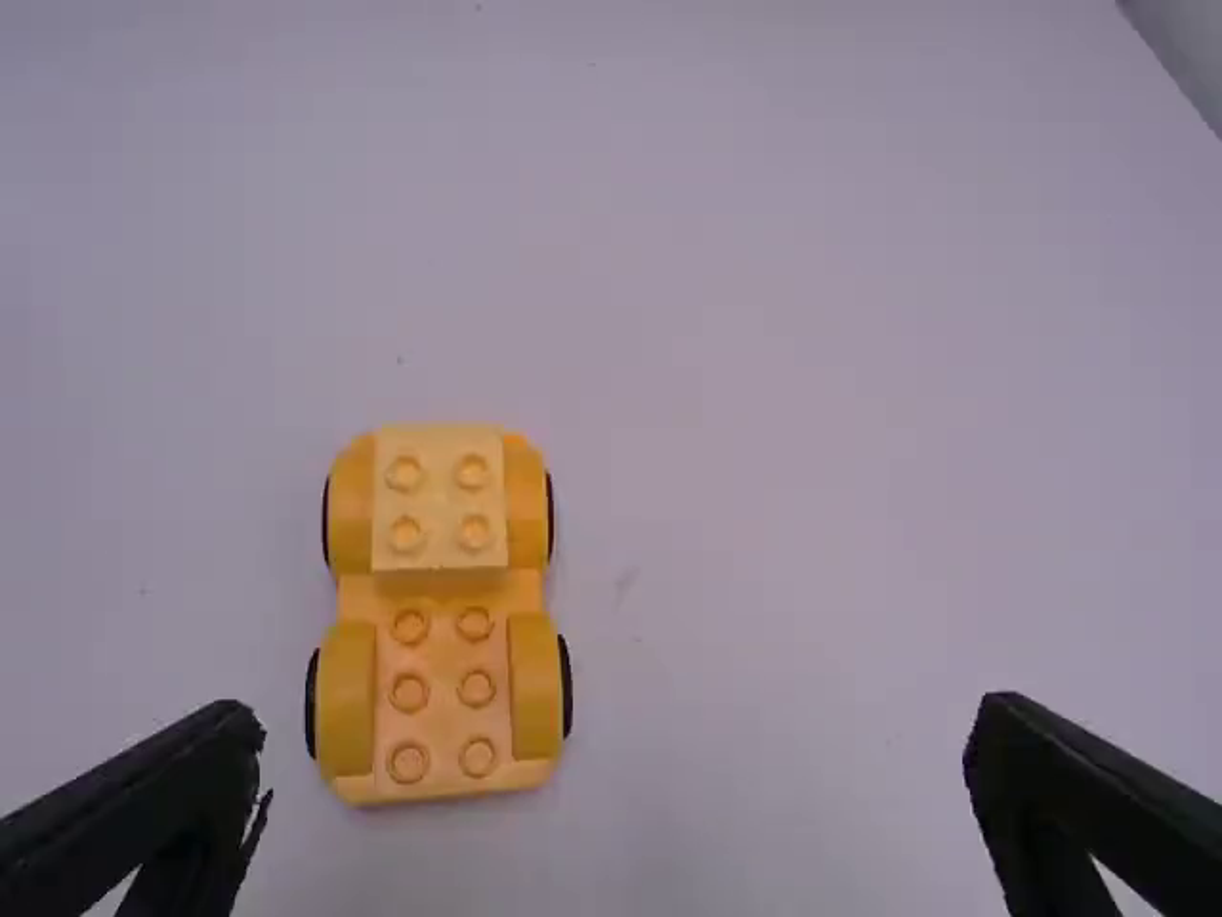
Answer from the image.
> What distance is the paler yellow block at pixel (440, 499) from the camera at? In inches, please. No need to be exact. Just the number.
7
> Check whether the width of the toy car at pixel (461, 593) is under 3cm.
no
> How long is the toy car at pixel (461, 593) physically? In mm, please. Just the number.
90
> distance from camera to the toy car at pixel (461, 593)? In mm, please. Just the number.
189
